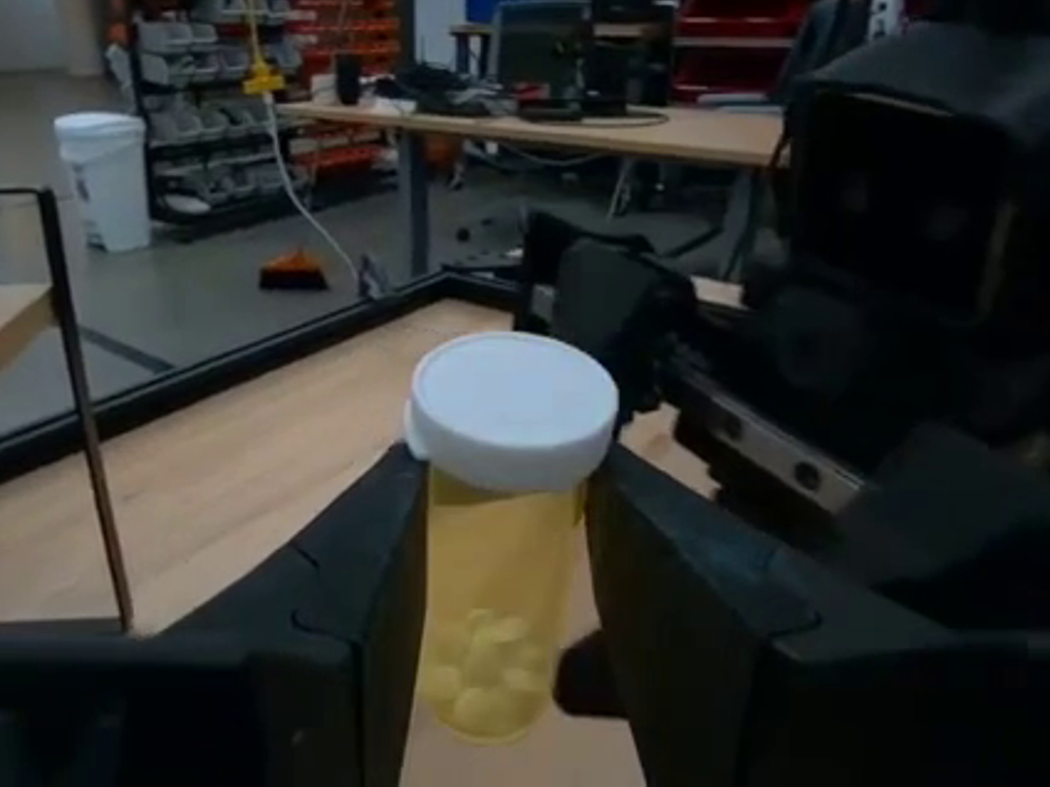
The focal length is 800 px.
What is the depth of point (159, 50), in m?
3.592
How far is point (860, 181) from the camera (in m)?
0.165
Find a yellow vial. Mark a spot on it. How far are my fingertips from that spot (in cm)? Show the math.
Where the fingertips would meet: pixel (512, 488), depth ≈ 11.0 cm
Yellow vial: pixel (513, 404), depth ≈ 9.9 cm
Ahead = object depth - fingertip depth = 9.9 - 11.0 = -1.1 cm
Right of the fingertips ≈ -0.1 cm
Down from the fingertips ≈ -1.2 cm
Distance = sqrt(ahead^2 + right^2 + down^2) = sqrt((-1.1)^2 + (-0.1)^2 + (-1.2)^2) = 1.6 cm
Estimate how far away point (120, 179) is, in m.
3.586
